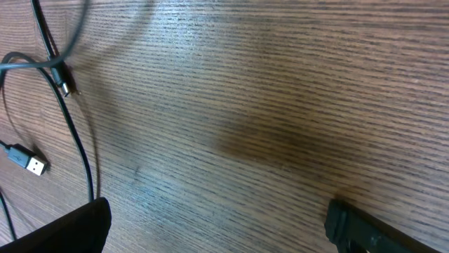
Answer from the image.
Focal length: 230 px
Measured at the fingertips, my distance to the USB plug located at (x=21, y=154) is 186mm.
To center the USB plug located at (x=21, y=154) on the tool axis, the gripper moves 164mm left and 26mm down.
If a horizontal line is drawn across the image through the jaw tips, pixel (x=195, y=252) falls below it.
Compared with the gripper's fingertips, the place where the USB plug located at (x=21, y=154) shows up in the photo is higher.
